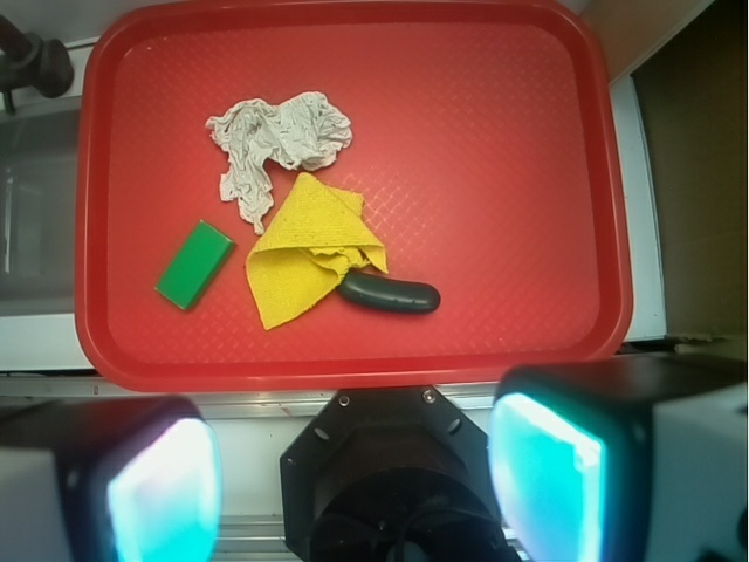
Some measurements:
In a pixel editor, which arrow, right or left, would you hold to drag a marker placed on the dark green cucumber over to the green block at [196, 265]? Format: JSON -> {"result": "left"}
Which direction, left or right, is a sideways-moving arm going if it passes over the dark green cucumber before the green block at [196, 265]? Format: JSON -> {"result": "left"}
